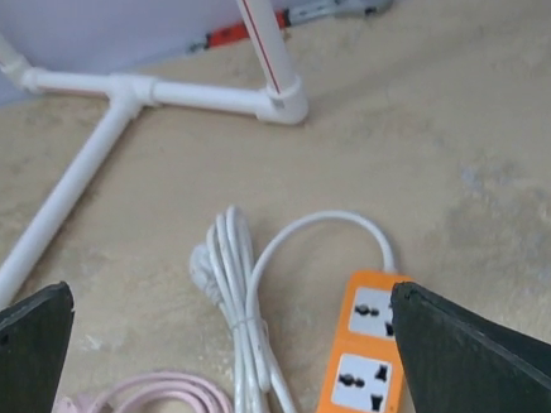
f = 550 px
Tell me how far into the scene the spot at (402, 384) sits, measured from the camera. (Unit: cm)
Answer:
36.6
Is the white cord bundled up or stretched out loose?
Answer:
Mostly bundled up
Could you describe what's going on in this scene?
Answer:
A power strip with an orange casing and a bundled white cord lies on a worn beige surface, with a coil of pinkish cable near the bottom edge. White pipes joined by fittings stand behind it, and a red and grey item lies in the background. Two dark gripper fingers reach in from the lower corners.
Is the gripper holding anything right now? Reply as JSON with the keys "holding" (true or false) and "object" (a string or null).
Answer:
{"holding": false, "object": null}
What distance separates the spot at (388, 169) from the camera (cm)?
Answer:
48.4
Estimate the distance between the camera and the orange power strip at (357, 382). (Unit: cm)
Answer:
36.5
